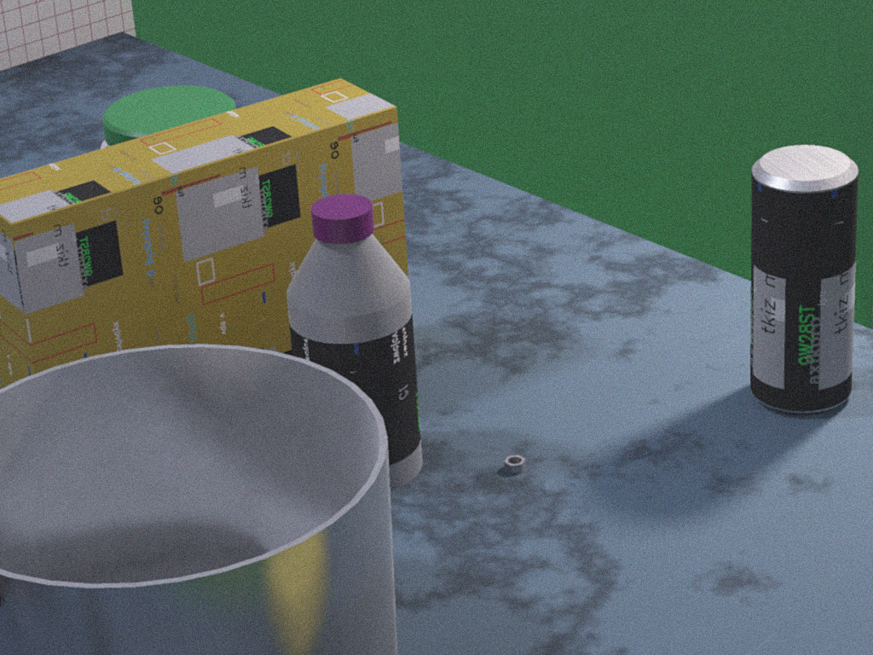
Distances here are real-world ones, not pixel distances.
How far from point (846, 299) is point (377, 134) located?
25.7 cm

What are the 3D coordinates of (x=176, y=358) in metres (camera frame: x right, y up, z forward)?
(-0.120, -0.014, 1.055)

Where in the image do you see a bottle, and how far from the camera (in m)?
[360, 321], 1.102 m

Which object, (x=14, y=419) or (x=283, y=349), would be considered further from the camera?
(x=283, y=349)

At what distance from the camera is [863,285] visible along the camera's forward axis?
2.82 metres

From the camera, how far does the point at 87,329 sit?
1134mm

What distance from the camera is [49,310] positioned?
1118mm

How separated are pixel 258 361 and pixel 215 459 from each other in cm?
6.1

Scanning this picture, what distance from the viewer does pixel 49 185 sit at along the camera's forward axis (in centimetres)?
112.7

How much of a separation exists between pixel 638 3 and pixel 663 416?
2648mm

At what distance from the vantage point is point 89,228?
3.656ft

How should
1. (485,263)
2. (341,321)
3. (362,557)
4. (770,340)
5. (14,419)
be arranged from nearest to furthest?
(362,557), (14,419), (341,321), (770,340), (485,263)

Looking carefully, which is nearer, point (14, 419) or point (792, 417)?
point (14, 419)

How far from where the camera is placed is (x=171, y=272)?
3.776 ft

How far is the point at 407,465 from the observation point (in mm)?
1152

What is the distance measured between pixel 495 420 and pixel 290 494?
17.1 cm

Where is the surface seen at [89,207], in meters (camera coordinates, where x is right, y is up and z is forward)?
(-0.168, 0.058, 1.110)

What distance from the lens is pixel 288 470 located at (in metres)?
1.06
